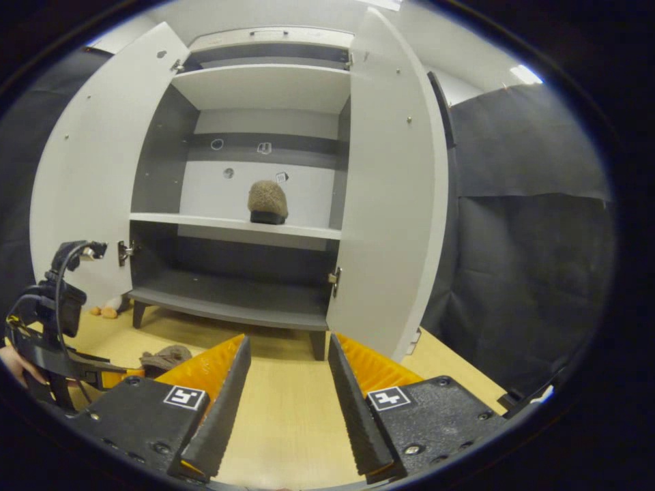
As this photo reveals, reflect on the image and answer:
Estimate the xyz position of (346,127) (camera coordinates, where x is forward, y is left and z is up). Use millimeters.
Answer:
(516, -66, 364)

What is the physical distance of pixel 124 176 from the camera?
28.6 centimetres

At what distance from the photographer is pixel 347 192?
1.260ft

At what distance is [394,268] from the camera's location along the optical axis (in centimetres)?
20.2

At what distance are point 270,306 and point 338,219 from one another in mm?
288

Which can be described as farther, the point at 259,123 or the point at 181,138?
the point at 259,123

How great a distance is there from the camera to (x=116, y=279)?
292mm

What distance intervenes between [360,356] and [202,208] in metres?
0.68

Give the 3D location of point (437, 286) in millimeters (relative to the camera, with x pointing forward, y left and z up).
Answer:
(1032, -585, -232)

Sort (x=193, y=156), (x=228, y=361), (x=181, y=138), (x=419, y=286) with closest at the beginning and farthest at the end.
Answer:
(x=228, y=361) < (x=419, y=286) < (x=181, y=138) < (x=193, y=156)

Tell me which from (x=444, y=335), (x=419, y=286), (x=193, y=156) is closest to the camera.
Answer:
(x=419, y=286)

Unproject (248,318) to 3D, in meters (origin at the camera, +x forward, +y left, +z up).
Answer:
(0.375, 0.146, -0.160)

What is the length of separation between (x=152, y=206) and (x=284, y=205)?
375mm

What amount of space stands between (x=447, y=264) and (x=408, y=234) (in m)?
1.02

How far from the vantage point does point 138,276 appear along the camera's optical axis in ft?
1.25

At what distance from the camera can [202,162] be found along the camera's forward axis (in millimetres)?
581

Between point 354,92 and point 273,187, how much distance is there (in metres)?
0.29

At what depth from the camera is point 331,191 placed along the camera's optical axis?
2.160 feet

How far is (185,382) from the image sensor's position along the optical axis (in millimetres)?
68

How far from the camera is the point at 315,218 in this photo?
66.5cm

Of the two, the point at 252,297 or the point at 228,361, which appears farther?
the point at 252,297

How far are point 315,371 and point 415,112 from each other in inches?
20.29

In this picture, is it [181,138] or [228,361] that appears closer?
[228,361]
